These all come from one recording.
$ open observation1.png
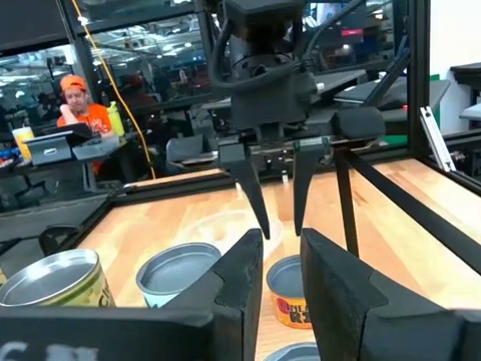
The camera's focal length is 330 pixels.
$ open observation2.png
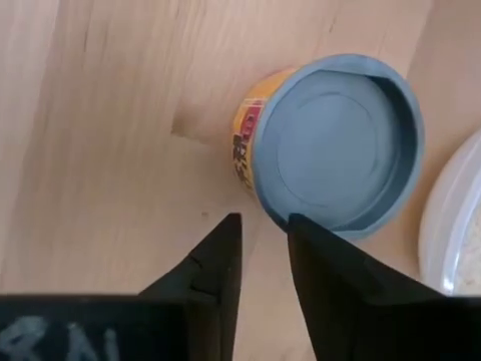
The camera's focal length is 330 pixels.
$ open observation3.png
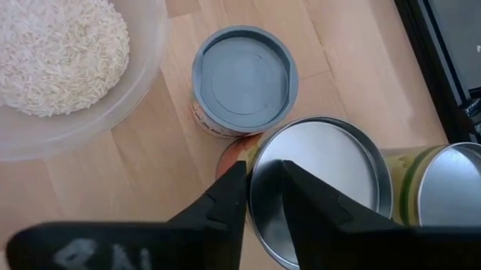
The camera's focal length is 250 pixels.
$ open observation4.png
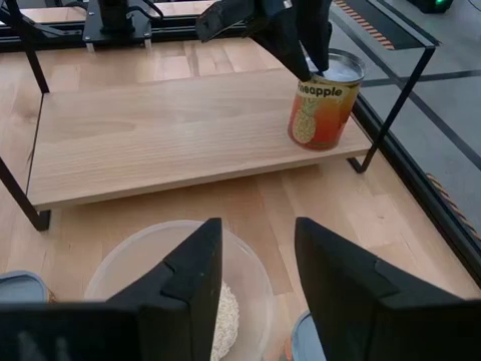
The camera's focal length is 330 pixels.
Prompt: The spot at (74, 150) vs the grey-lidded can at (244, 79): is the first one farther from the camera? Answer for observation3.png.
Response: Yes

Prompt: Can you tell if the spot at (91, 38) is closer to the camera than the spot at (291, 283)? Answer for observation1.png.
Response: No

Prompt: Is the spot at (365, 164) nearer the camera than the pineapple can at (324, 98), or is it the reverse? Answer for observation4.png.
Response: The pineapple can at (324, 98)

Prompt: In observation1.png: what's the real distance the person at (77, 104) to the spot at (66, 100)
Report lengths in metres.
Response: ~0.09 meters

